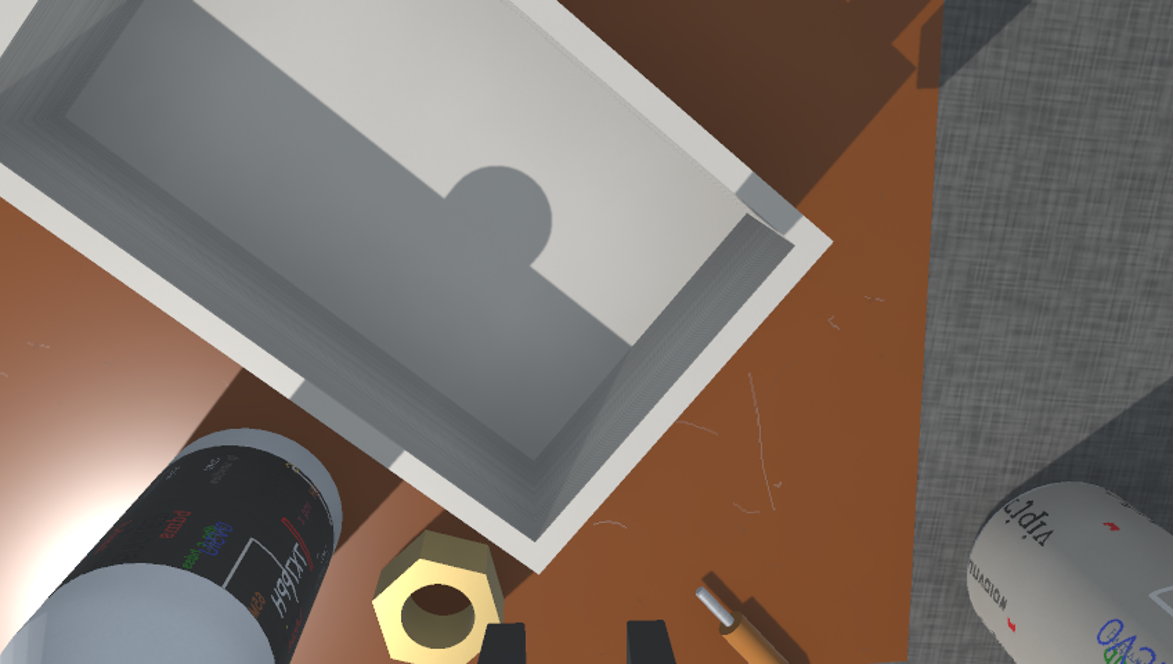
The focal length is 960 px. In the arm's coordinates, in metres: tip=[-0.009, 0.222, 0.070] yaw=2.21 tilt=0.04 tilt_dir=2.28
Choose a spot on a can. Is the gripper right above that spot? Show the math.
Can: at (1075, 578)
Going straight down, the gripper lands at: (555, 396)
Gap right in the image: about 0.157 m
Gap up in the image: about -0.046 m
Image right, in the arm's axes = (cos(yaw), sin(yaw)) = (cos(2.21), sin(2.21)) = (-0.597, 0.803)
Image up, in the arm's axes = (-sin(yaw), cos(yaw)) = (-0.803, -0.597)
Move = gap right * image right + gap up * image up = 0.157 * (-0.597, 0.803) + (-0.046) * (-0.803, -0.597) = (-0.057, 0.154) m
New position = tip + move = (-0.009, 0.222) + (-0.057, 0.154) = (-0.066, 0.376) m
Distance to move = sqrt((-0.057)^2 + 0.154^2) = 0.164 m
Lined up (within 0.02 m)? 0.164 >= 0.02, so no
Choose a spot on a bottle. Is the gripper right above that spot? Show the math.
Bottle: at (199, 563)
Going straight down, the gripper lands at: (555, 396)
Gap right in the image: about -0.090 m
Gap up in the image: about -0.012 m
Image right, in the arm's axes = (cos(yaw), sin(yaw)) = (cos(2.21), sin(2.21)) = (-0.597, 0.803)
Image up, in the arm's axes = (-sin(yaw), cos(yaw)) = (-0.803, -0.597)
Move = gap right * image right + gap up * image up = -0.090 * (-0.597, 0.803) + (-0.012) * (-0.803, -0.597) = (0.063, -0.065) m
New position = tip + move = (-0.009, 0.222) + (0.063, -0.065) = (0.054, 0.157) m
Distance to move = sqrt(0.063^2 + (-0.065)^2) = 0.091 m
Lined up (within 0.02 m)? 0.091 >= 0.02, so no
